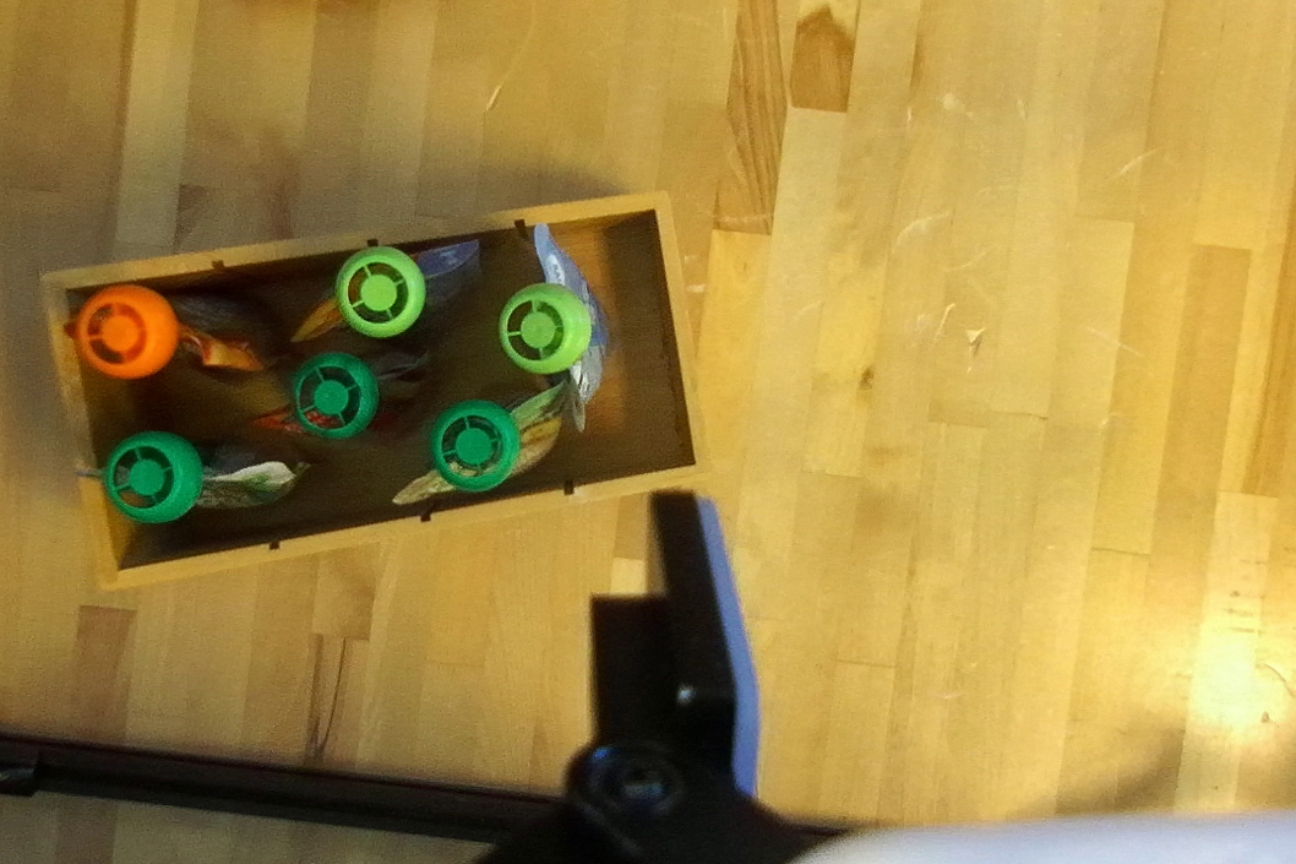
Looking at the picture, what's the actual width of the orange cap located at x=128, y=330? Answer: ~0.035 metres
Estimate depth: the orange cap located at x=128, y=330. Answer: ~0.446 metres
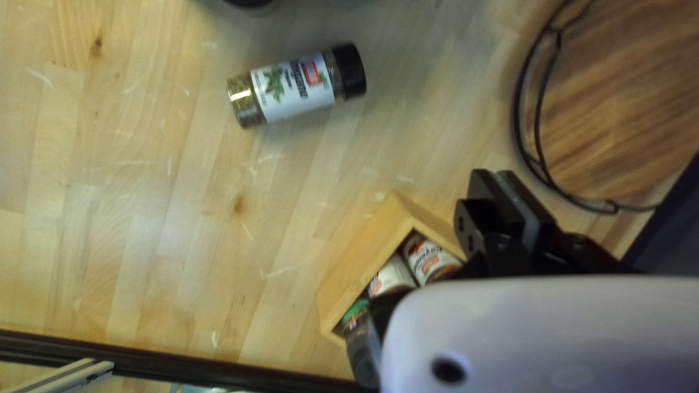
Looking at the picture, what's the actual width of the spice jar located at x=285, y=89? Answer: ~0.042 metres
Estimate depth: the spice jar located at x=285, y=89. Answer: ~0.302 metres
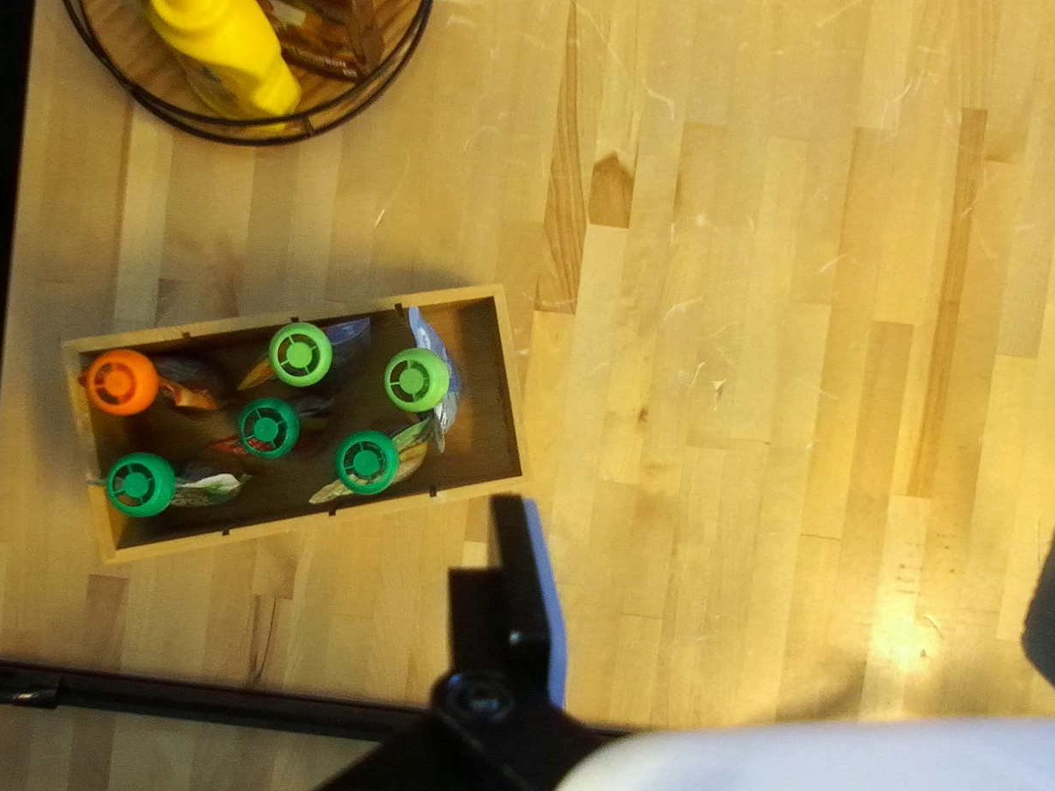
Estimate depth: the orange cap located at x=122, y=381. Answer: ~0.446 metres
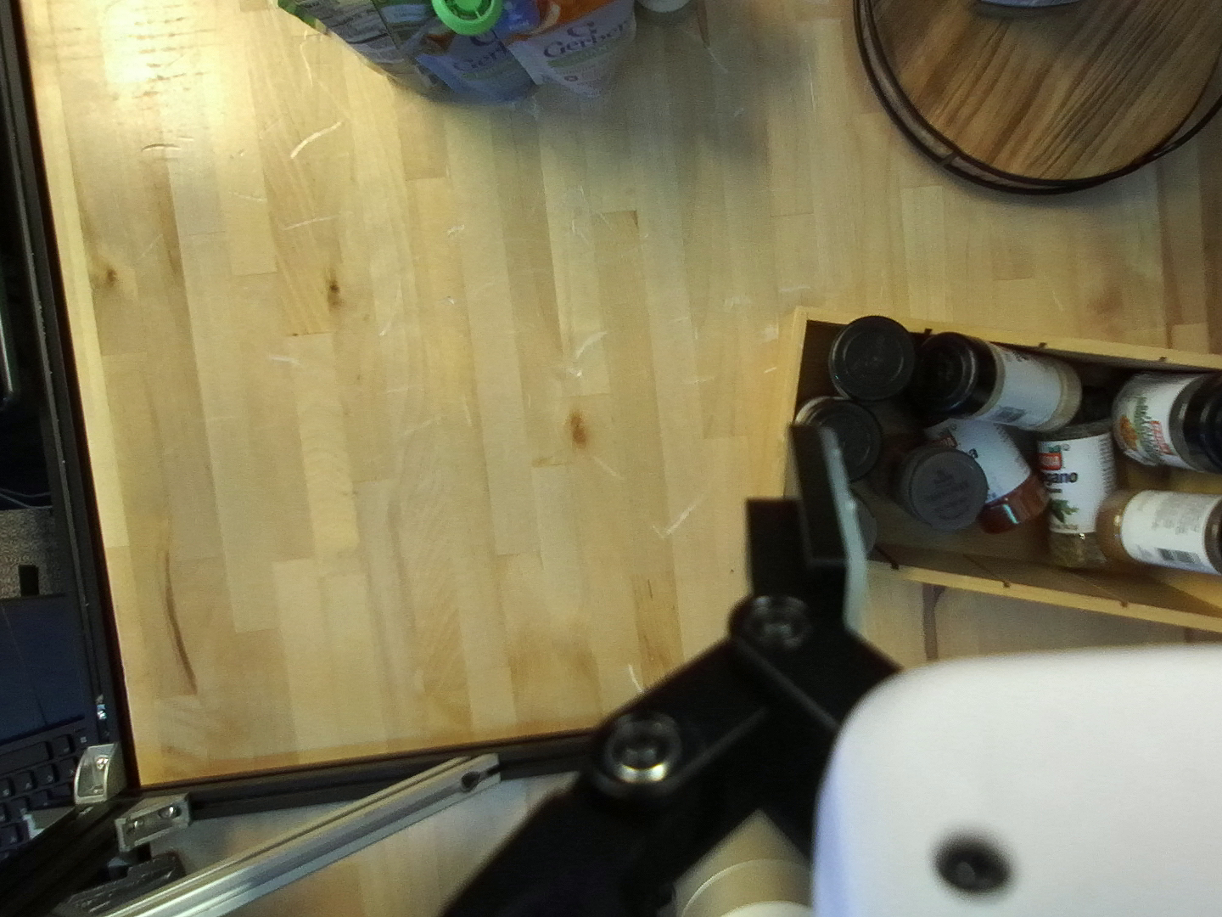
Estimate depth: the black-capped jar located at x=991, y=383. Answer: ~0.470 metres
